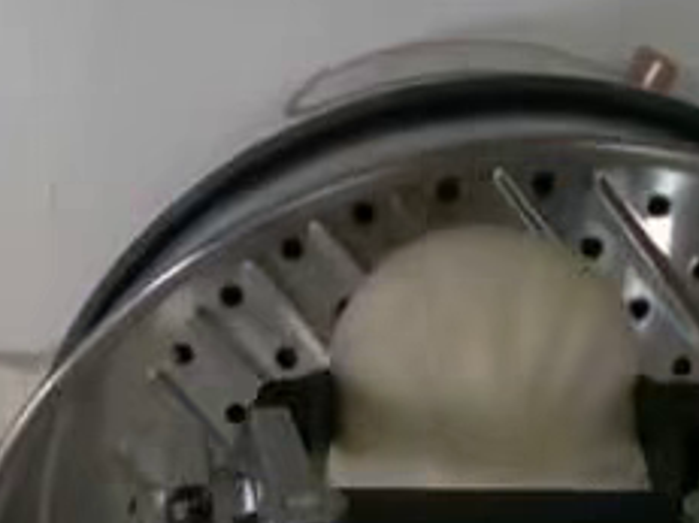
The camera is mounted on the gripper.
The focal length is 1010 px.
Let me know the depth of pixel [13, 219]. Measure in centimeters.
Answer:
43.5 cm
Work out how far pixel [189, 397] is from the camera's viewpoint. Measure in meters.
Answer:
0.302 m
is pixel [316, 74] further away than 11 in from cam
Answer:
yes
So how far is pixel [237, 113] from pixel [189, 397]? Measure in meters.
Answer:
0.157 m
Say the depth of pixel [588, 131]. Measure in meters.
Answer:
0.225 m
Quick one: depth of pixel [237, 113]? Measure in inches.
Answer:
16.6 in
